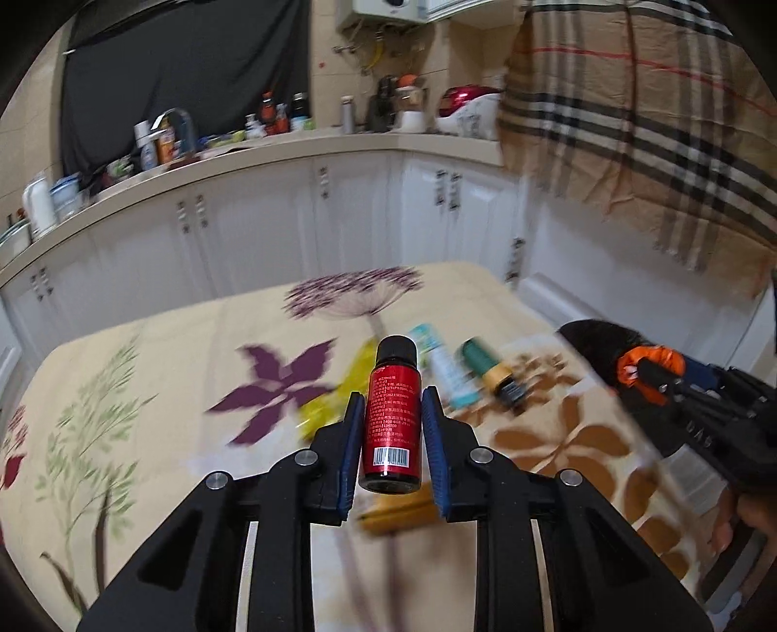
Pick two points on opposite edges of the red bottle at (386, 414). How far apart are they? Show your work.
Real size ≈ 1.9 cm
Opposite edges: (365, 414), (420, 414)
Apparent size = 420 - 365 = 55 px
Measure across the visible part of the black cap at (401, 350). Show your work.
Real size ≈ 1.7 cm
Opposite edges: (377, 349), (416, 351)
Apparent size = sqrt((416 - 377)^2 + (351 - 349)^2) = 39 px
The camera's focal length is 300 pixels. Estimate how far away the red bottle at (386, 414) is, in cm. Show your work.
Distance from the camera = focal length * real size / apparent size = 300 * 1.9 / 55 = 10.4 cm
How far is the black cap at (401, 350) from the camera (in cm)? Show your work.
Distance from the camera = focal length * real size / apparent size = 300 * 1.7 / 39 = 13.1 cm
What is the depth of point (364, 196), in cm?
104.4
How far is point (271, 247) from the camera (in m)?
0.993
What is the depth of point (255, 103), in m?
1.057
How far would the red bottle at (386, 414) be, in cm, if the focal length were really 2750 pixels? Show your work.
Distance from the camera = focal length * real size / apparent size = 2750 * 1.9 / 55 = 95.0 cm
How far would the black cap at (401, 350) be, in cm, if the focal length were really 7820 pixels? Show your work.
Distance from the camera = focal length * real size / apparent size = 7820 * 1.7 / 39 = 340.9 cm
